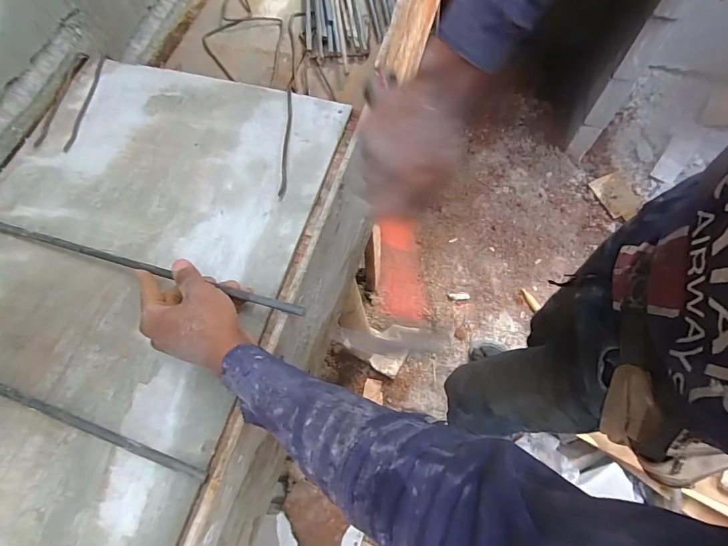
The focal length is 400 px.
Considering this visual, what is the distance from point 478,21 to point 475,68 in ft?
0.107

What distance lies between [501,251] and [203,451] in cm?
120.1

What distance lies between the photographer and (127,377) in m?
0.417

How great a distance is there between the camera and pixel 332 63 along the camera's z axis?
716 mm

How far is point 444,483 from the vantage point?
245 mm

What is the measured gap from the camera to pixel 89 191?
0.514 m

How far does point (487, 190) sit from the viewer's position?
4.819ft

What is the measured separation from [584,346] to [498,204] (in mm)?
1009

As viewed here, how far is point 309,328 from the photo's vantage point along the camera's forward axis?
480 millimetres

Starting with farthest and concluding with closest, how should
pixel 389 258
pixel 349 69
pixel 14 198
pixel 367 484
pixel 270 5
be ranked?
pixel 389 258
pixel 270 5
pixel 349 69
pixel 14 198
pixel 367 484

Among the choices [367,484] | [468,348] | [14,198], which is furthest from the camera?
[468,348]

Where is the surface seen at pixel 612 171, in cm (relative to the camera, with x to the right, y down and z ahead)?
(90.3, -36.8, 144.3)

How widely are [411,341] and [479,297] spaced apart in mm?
272

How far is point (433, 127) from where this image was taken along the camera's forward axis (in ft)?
1.116

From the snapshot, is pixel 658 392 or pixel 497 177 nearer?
pixel 658 392

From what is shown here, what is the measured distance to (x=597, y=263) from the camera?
0.552 meters

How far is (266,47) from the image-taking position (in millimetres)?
742

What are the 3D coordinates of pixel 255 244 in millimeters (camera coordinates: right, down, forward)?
(-129, -34, 472)

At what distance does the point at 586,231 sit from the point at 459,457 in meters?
1.350

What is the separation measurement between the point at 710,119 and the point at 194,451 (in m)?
2.009

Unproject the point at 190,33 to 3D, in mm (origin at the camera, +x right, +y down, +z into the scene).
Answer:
(-335, -461, 764)

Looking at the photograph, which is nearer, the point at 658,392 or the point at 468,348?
the point at 658,392

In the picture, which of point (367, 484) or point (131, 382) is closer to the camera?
point (367, 484)
